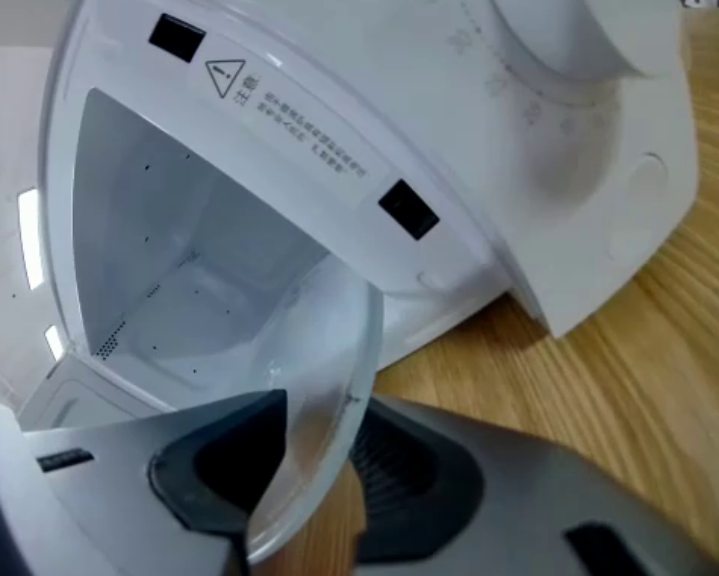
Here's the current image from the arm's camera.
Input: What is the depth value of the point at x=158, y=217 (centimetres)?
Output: About 19.2 cm.
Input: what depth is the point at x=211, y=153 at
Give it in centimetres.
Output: About 5.9 cm.
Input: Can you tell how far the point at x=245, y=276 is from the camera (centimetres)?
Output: About 37.6 cm.
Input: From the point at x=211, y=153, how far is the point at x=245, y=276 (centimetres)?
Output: About 35.4 cm.
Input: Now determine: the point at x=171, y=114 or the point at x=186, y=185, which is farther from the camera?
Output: The point at x=186, y=185.
